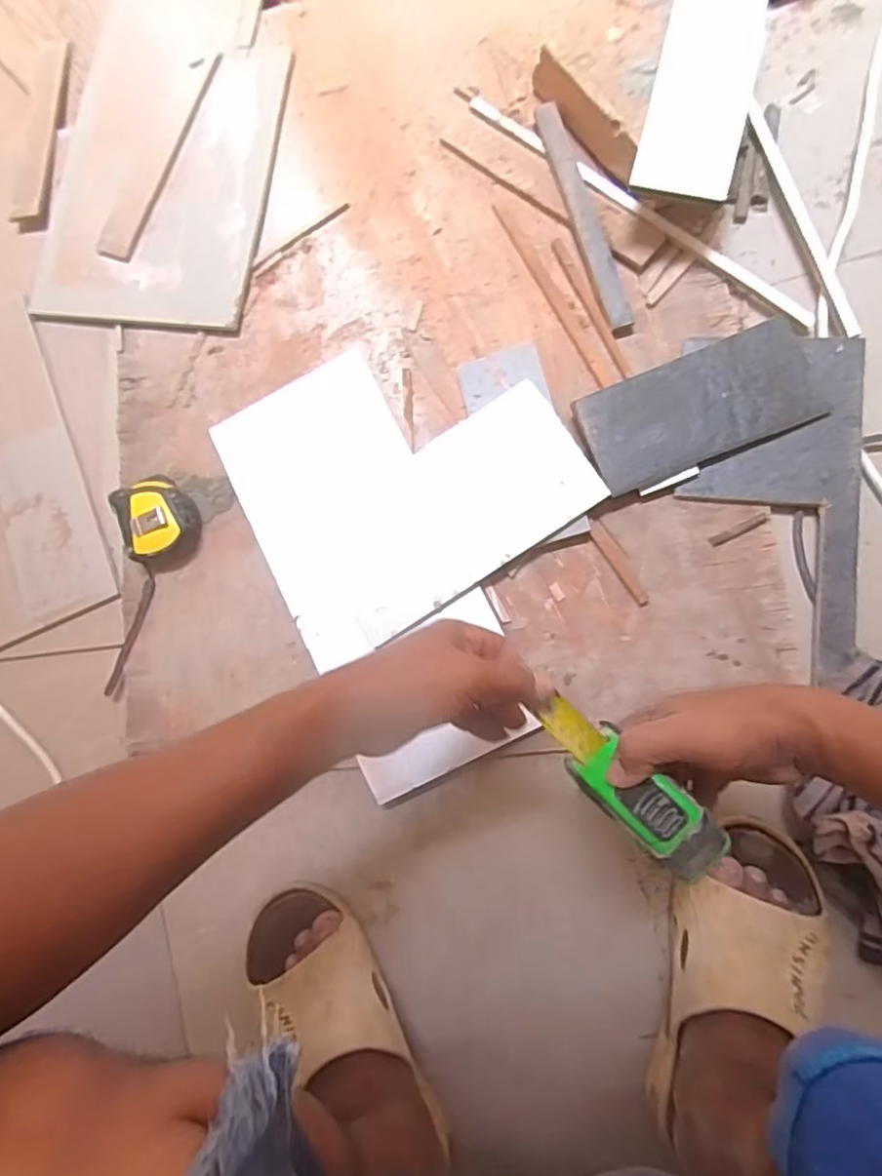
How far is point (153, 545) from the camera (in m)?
0.573
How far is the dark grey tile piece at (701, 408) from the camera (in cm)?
54.5
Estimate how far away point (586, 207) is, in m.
0.575
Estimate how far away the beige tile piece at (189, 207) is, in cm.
65.3
